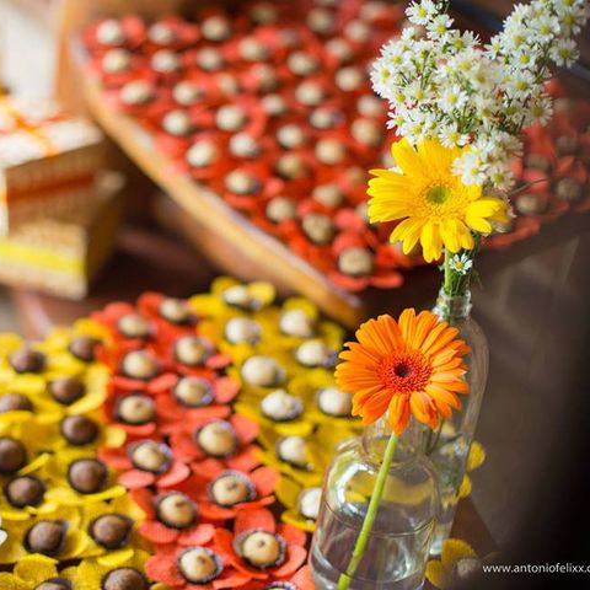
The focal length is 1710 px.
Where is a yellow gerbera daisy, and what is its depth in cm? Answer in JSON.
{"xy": [430, 200], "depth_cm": 113.2}
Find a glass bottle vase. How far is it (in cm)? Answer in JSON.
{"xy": [461, 419], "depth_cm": 130.5}
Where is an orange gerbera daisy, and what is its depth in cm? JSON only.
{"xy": [405, 369], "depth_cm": 113.5}
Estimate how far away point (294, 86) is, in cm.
182.4
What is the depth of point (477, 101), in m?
1.089
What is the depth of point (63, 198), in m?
1.846
